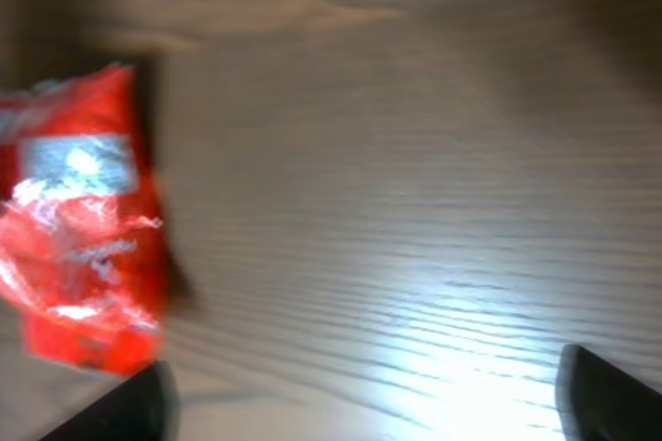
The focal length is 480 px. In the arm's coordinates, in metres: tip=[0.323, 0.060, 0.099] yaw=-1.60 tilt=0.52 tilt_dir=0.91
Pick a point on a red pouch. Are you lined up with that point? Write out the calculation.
Red pouch: pixel (70, 247)
Going straight down, the gripper lands at: (470, 271)
Error right in the picture ≈ -0.194 m
Error up in the picture ≈ -0.001 m
Picture right, in the arm's axes = (cos(yaw), sin(yaw)) = (cos(-1.60), sin(-1.60)) = (-0.029, -1.000)
Picture up, in the arm's axes = (-sin(yaw), cos(yaw)) = (1.000, -0.029)
Move = error right · picture right + error up · picture up = -0.194 · (-0.029, -1.000) + (-0.001) · (1.000, -0.029) = (0.005, 0.194) m
Goal = tip + move = (0.323, 0.060) + (0.005, 0.194) = (0.328, 0.254) m
Distance to move = √(0.005² + 0.194²) = 0.194 m
Lined up (within 0.02 m)? 0.194 ≥ 0.02, so no
